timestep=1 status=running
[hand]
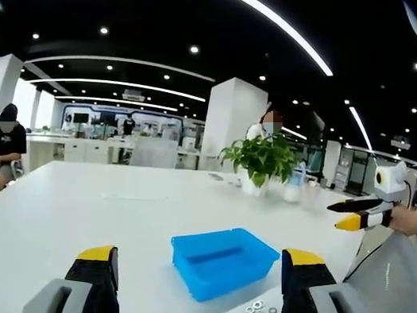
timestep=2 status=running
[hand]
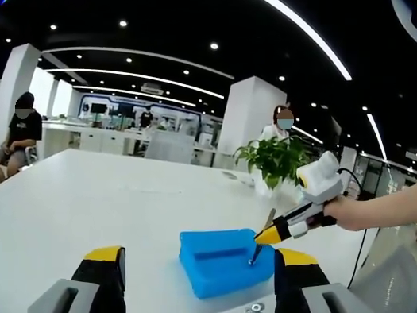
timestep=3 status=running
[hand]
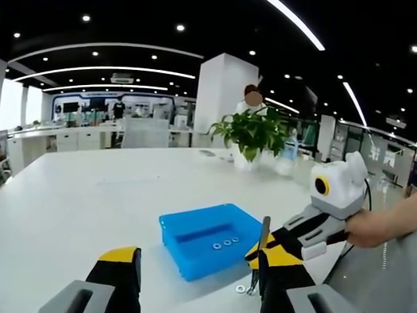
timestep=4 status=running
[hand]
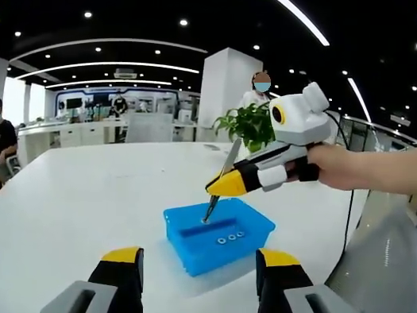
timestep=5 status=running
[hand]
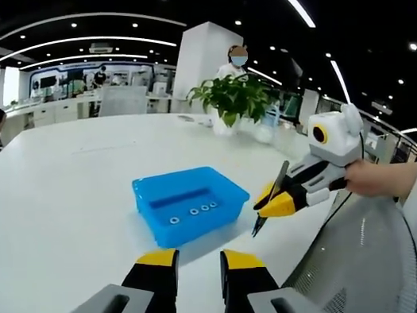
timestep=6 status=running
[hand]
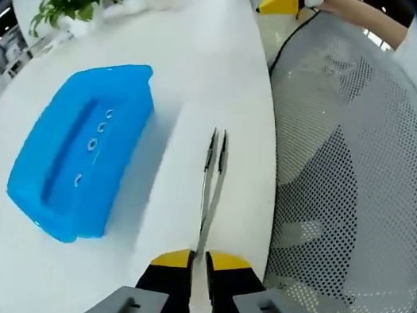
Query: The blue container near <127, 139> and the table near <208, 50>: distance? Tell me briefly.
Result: I get 23 cm.
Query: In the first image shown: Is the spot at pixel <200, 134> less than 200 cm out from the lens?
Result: No
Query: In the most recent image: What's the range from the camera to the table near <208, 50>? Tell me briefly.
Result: The camera is 26 cm from the table near <208, 50>.
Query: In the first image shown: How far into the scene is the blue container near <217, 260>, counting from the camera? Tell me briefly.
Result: Looks like 29 cm.
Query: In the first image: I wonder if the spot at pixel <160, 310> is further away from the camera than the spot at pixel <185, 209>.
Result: No
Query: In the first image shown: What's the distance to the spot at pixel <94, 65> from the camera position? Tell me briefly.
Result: The camera is 297 cm from the spot at pixel <94, 65>.
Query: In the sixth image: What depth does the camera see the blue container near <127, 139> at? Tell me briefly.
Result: The depth is 14 cm.
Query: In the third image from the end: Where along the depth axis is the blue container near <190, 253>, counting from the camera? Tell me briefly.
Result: The blue container near <190, 253> sits about 19 cm away.
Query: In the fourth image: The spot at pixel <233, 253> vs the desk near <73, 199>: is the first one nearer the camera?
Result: Yes
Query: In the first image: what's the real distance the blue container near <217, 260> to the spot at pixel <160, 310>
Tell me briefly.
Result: 16 cm
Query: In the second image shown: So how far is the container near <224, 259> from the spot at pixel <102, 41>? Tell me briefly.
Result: ~401 cm
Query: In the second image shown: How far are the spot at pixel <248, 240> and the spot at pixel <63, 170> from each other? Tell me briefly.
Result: About 71 cm.
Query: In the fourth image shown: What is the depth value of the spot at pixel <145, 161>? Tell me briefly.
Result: Estimated at 69 cm.
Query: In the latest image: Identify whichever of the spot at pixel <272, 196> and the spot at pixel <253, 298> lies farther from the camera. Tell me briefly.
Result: The spot at pixel <272, 196> lies farther out.
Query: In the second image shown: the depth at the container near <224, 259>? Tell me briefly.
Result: The camera is 29 cm from the container near <224, 259>.
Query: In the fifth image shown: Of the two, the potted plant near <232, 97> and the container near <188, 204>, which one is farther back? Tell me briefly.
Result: The potted plant, I'd say.
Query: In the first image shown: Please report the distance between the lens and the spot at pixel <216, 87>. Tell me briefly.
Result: Close to 369 cm.
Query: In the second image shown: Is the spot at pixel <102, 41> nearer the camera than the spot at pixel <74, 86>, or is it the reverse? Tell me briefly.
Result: Pretty sure it's the spot at pixel <102, 41>.
